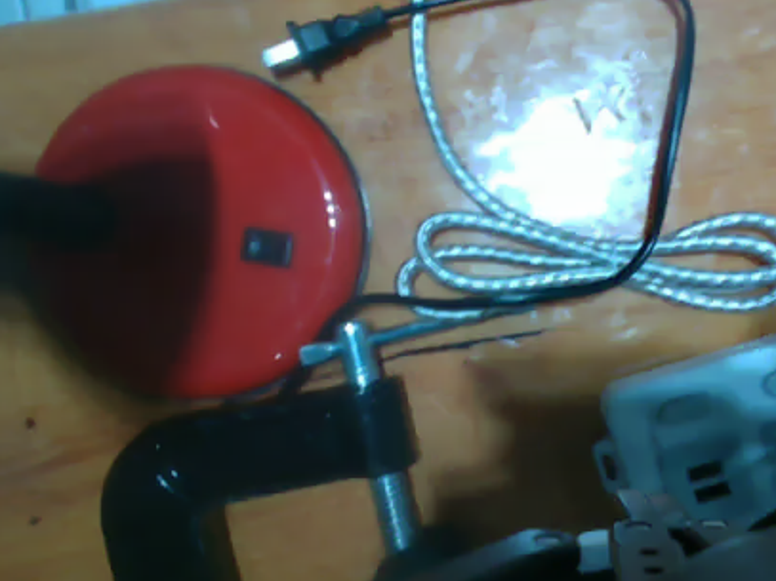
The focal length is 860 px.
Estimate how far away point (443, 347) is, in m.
0.362
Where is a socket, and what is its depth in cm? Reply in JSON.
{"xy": [740, 423], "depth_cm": 31.9}
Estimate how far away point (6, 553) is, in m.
0.380
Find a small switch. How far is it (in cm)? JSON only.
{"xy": [265, 244], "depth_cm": 34.4}
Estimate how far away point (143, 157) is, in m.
0.347
